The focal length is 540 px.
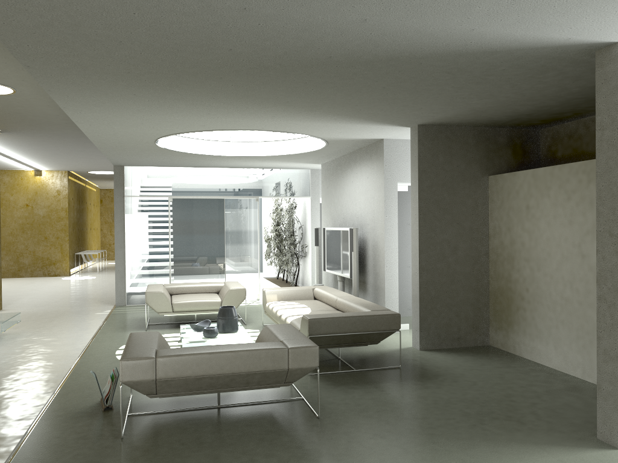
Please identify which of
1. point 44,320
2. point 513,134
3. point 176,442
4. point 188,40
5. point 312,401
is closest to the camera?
point 188,40

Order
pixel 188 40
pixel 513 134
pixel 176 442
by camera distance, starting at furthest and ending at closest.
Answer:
pixel 513 134, pixel 176 442, pixel 188 40

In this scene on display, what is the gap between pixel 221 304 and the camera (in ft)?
26.5

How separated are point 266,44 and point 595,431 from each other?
3576 mm

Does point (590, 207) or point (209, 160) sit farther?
point (209, 160)

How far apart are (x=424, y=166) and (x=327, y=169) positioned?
12.4 ft

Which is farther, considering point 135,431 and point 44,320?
point 44,320

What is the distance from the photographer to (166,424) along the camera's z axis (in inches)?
161

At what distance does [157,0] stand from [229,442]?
2853 millimetres

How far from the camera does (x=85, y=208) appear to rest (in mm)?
20081

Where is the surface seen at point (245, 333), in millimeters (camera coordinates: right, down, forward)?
(-773, 1246, 6557)

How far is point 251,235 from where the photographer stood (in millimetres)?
10899

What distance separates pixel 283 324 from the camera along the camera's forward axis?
5.06 metres

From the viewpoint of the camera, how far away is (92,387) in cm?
507

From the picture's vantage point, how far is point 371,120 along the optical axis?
6079 millimetres

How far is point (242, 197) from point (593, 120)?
666 centimetres

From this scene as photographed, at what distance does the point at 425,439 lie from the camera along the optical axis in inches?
148

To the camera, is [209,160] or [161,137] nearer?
[161,137]

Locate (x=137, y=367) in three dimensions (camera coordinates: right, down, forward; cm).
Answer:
(-122, 97, 383)

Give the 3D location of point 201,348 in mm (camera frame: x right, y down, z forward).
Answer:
(-818, 892, 4087)

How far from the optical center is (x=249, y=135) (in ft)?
28.3

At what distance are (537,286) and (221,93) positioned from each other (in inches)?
151

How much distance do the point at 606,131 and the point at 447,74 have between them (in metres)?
1.24
